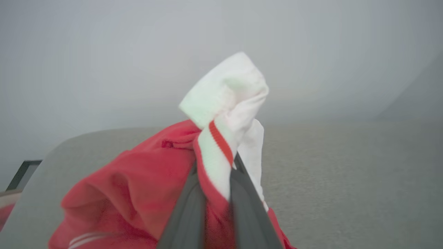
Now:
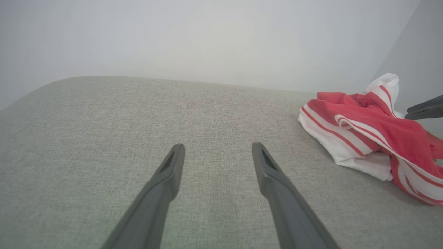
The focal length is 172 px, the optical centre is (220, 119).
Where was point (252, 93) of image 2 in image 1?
[295, 171]
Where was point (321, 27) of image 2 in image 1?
[363, 52]
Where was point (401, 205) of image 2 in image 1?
out of view
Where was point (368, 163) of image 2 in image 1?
out of view
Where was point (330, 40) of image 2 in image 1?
[370, 65]
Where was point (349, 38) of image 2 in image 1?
[391, 61]
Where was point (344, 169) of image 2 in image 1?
out of view
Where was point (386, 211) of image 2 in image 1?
out of view
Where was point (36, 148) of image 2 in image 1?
out of view
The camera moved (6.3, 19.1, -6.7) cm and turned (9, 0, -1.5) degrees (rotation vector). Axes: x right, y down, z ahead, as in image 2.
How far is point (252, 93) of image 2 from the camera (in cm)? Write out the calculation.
Same point in image 1: (295, 171)
Lens distortion: small
Without the rotation = (295, 171) rotated by (-9, 0, 1.5) degrees = (298, 204)
Parallax in y = 204 − 93 = 111 px
Pixels from centre = 204 − 119 = 85 px
Depth = (focal length × move down − pixels from centre × move ahead) / parallax = (172 × 19.1 − 85 × (-6.7)) / 111 = (3285.2 − (-569.5)) / 111 = 3854.7 / 111 = 34.7 cm
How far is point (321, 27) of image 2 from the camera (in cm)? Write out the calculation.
Same point in image 1: (363, 52)
Lens distortion: too large to triangulate
Depth ≈ 51.9 cm
